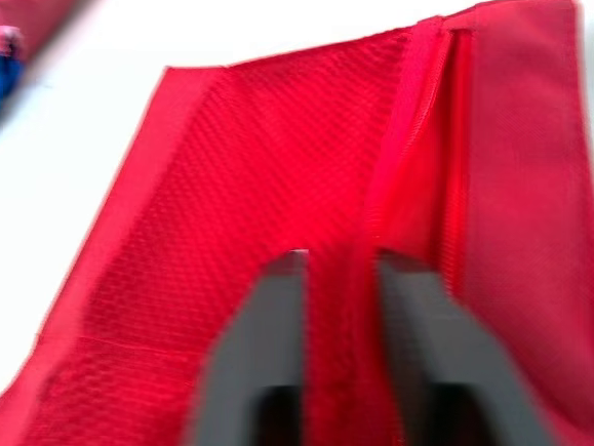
1. Estimate how far from the lens the surface at (67, 416) is. Use a full sentence.
In this image, the depth of the surface at (67, 416) is roughly 11.1cm.
2. Which is the far one, the zipper @ (427, 105) or the surface at (453, 264)? Use a full sentence.
Of the two, the zipper @ (427, 105) and the surface at (453, 264), the farther is the zipper @ (427, 105).
3. How far away does the surface at (101, 383) sit from the point where this was shot? Use a full sentence.
In this image, the depth of the surface at (101, 383) is roughly 11.4cm.
